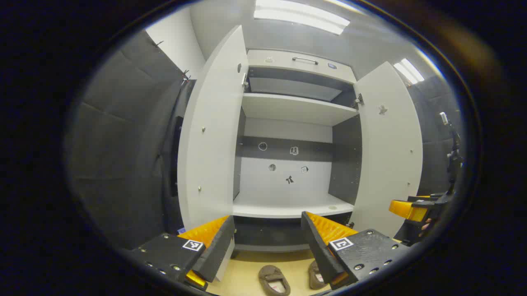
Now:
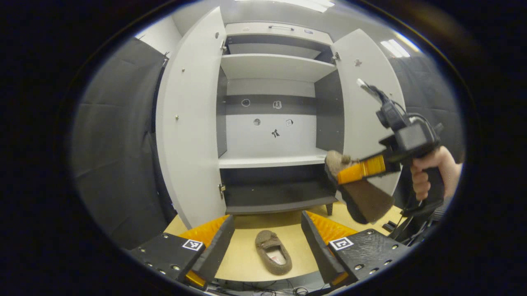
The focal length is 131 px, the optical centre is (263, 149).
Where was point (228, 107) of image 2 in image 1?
[244, 149]
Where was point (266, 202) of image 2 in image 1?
[274, 245]
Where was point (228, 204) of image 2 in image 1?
[236, 245]
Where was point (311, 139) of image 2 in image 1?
[324, 187]
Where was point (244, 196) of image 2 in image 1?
[253, 238]
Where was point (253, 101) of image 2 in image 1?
[271, 145]
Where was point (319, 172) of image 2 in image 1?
hidden
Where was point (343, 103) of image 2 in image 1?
[360, 153]
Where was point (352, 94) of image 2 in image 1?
[369, 145]
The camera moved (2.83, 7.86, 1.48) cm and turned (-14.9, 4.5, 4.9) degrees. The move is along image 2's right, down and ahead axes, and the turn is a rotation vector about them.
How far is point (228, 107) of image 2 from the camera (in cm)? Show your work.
In image 1: (244, 149)
Lens distortion: too large to triangulate
Estimated depth ≈ 61.5 cm
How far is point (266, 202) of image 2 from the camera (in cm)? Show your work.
In image 1: (274, 245)
Lens distortion: too large to triangulate
Estimated depth ≈ 44.9 cm
